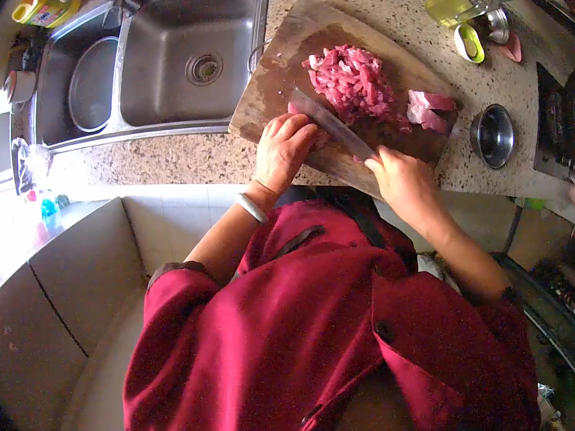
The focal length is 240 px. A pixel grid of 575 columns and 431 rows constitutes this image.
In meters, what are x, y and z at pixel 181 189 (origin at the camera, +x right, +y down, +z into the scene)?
(-0.570, -0.133, 1.178)

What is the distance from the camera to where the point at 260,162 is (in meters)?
0.364

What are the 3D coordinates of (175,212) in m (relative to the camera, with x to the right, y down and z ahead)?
(-0.671, -0.014, 1.307)

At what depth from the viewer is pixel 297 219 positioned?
1.350 ft

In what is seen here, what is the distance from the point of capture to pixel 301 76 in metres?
0.330

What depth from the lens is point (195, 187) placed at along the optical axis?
1.200 metres

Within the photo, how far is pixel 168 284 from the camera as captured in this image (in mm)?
261

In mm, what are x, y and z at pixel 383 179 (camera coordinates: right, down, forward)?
(122, -45, 283)

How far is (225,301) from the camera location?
0.682 ft

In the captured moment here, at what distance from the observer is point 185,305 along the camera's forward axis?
0.209 m

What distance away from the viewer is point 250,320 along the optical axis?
17.8cm

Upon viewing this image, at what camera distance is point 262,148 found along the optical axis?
1.152ft

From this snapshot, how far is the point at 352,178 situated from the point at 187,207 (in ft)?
3.764
